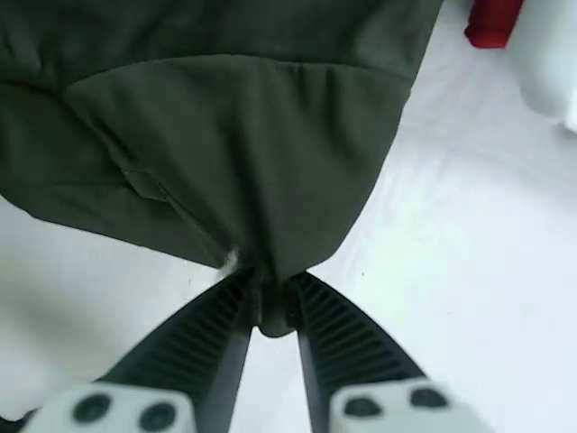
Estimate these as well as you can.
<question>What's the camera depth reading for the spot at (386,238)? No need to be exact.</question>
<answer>Approx. 0.21 m</answer>
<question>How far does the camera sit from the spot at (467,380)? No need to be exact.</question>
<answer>Approx. 0.24 m</answer>
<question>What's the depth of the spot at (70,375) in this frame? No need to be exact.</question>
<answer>Approx. 0.24 m</answer>
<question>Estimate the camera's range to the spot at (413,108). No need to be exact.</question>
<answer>Approx. 0.18 m</answer>
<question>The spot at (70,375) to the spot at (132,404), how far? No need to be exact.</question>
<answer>Approx. 0.21 m</answer>
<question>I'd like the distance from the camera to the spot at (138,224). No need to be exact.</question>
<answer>Approx. 0.19 m</answer>
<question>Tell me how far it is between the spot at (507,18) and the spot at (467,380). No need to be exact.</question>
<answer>Approx. 0.20 m</answer>
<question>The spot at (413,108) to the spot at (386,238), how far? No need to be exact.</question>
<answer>Approx. 0.06 m</answer>
